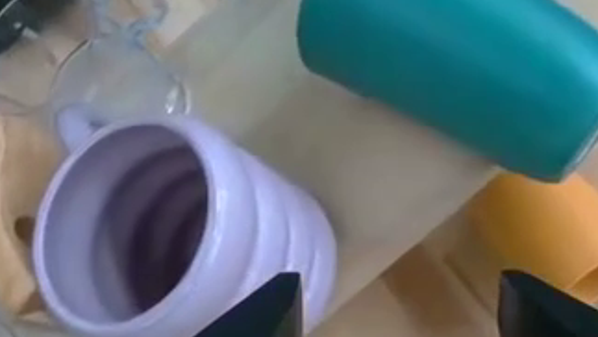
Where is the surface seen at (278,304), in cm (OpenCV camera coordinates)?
(-0.3, 2.0, 8.7)

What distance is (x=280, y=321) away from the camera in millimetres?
82

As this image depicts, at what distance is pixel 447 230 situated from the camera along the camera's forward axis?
417mm

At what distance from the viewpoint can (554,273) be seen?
1.040 feet

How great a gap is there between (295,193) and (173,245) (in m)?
0.066

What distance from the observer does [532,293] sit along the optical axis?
8.9 cm

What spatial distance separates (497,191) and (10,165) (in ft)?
0.895

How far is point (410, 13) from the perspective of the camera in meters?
0.232

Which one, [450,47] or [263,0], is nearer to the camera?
[450,47]

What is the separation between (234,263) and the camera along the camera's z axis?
0.202 meters

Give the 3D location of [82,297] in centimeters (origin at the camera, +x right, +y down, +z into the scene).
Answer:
(-7.8, 4.7, 22.1)

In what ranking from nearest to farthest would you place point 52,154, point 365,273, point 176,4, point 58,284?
point 58,284
point 365,273
point 52,154
point 176,4

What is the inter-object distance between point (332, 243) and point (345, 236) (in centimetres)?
1.7

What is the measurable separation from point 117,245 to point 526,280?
19.5cm

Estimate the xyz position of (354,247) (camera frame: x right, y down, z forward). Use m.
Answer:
(0.027, 0.038, 0.286)

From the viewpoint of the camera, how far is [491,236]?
37.0 cm

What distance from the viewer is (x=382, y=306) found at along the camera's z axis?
1.370 feet

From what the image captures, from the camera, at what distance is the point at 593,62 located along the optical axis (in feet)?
0.684

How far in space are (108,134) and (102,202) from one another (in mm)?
34

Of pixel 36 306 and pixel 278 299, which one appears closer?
pixel 278 299

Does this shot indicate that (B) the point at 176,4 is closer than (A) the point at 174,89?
No

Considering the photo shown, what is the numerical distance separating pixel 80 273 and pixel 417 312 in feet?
0.812

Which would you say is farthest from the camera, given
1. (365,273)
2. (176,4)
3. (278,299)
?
(176,4)
